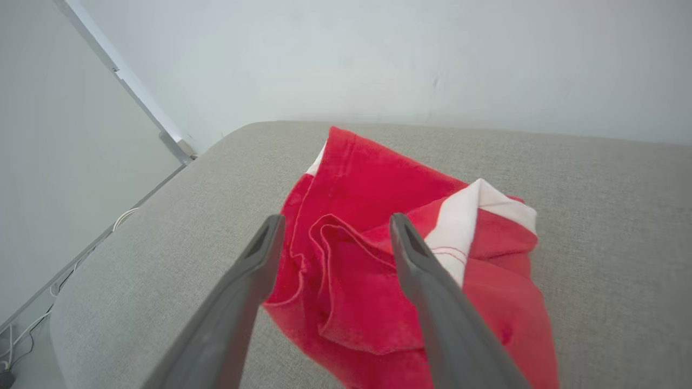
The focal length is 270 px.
1. Is pixel (340, 21) in front of pixel (498, 171), as seen from the camera? (yes/no)
No
2. Is pixel (514, 20) in front of pixel (408, 62), as seen from the camera? (yes/no)
Yes
3. Along the viewing direction, how far away is pixel (491, 62) (meters)? Roughly is fine.
Around 0.36 m
4. How far from pixel (491, 62) is pixel (496, 32) (meters)? Roughly is fine.
Around 0.04 m
5. At what distance from the camera does pixel (487, 42) appear (meters)? Roughly is fine.
Around 0.35 m
